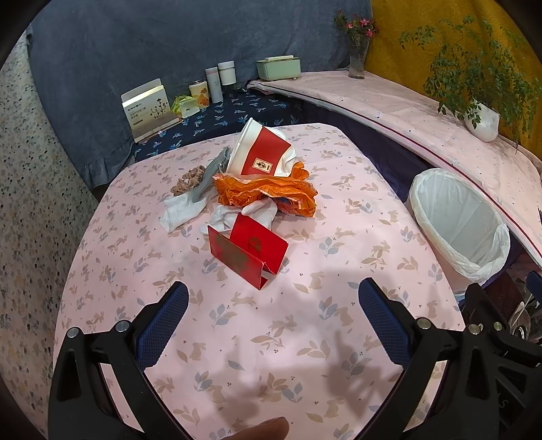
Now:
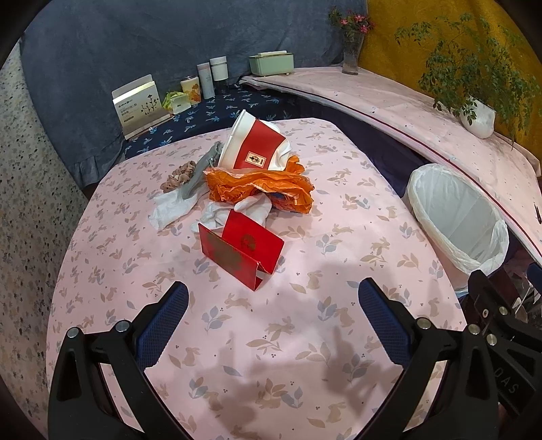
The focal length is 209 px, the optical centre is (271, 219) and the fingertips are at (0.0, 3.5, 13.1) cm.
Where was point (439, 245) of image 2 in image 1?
[439, 249]
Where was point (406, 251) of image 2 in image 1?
[406, 254]
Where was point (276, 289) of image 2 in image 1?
[280, 288]
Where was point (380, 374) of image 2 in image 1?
[379, 373]
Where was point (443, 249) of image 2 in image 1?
[443, 253]
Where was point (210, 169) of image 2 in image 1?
[219, 174]
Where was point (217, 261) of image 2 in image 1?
[225, 261]
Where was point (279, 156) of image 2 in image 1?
[285, 162]
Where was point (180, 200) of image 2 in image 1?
[190, 203]
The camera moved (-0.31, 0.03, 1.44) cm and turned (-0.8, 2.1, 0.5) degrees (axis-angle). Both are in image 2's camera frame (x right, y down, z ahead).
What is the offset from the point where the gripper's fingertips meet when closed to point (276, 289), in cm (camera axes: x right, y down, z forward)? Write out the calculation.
Same point in image 1: (280, 288)
Lens distortion: small
Corrected for the turn = (280, 288) rotated by (0.8, -2.1, -0.5) degrees = (273, 285)
Shift in y = 285 - 289 = -4 px, too small to triangulate
Estimated depth ≈ 23.0 cm
Right of the camera ≈ 0.6 cm
Down from the camera ≈ 8.0 cm
Offset = (right, down, depth) - fingertips = (0.6, 8.0, 23.0) - (0.0, 3.5, 13.1) = (0.6, 4.5, 9.9) cm
Between the fingers? no
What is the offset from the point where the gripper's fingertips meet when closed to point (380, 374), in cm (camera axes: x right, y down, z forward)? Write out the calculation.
Same point in image 1: (379, 373)
Lens distortion: too large to triangulate
Estimated depth ≈ 15.0 cm
Right of the camera ≈ 11.3 cm
Down from the camera ≈ 16.2 cm
Offset = (right, down, depth) - fingertips = (11.3, 16.2, 15.0) - (0.0, 3.5, 13.1) = (11.3, 12.7, 1.9) cm
Between the fingers? no
